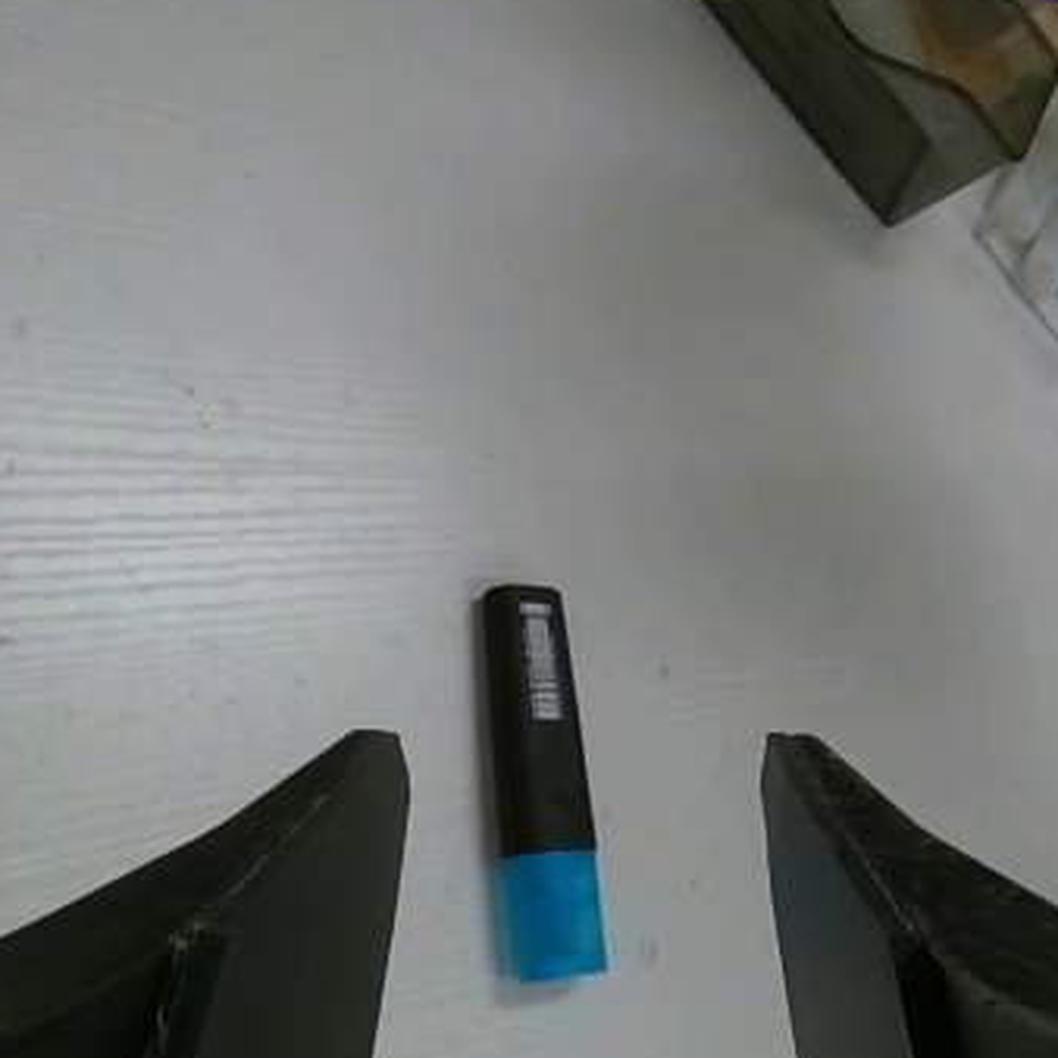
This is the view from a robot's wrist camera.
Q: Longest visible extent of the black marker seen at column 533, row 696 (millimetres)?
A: close to 102 mm
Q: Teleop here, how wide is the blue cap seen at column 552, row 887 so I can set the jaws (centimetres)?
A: 2.4 cm, roughly.
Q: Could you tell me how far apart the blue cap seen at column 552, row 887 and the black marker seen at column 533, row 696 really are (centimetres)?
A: Just about 5.0 cm.
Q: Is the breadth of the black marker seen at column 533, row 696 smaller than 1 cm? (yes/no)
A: No.
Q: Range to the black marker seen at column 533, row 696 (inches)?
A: The black marker seen at column 533, row 696 sits about 12.8 in away.
